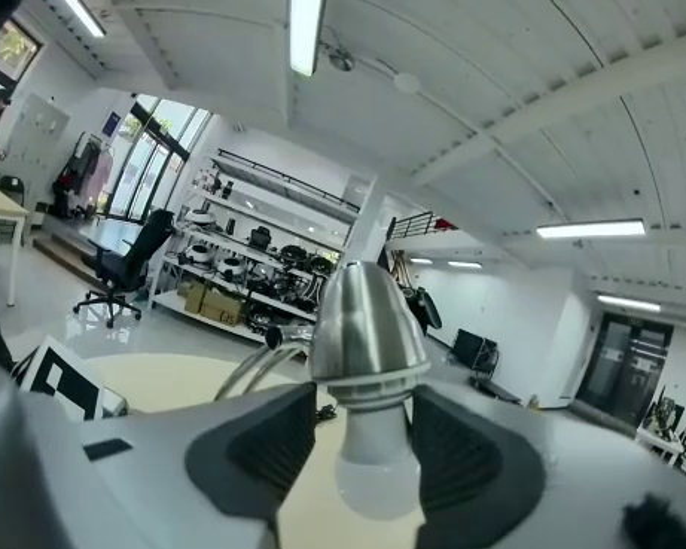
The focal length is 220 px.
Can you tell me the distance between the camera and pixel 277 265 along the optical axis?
2.370 meters

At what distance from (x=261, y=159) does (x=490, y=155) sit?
7525mm

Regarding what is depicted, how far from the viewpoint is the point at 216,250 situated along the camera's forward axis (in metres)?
2.592

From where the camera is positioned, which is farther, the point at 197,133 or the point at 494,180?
the point at 197,133

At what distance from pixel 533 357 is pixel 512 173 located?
334.7cm

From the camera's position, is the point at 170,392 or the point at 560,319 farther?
the point at 560,319

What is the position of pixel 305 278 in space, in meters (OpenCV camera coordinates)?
(-0.416, 0.050, 2.498)

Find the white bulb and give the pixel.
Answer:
[377,466]

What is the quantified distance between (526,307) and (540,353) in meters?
0.997

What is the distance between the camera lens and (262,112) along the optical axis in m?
2.661

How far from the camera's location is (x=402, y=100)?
5.939 ft

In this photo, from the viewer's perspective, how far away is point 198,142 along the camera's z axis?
260.45 inches

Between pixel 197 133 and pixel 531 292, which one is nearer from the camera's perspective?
pixel 531 292

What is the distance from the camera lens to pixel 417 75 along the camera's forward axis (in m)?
1.436

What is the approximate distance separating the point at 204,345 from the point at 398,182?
10.349 feet

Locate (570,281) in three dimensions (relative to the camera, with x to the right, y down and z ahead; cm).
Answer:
(411.1, 12.4, 289.4)

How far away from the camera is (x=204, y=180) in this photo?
7.333ft

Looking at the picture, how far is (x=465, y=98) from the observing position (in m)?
1.444
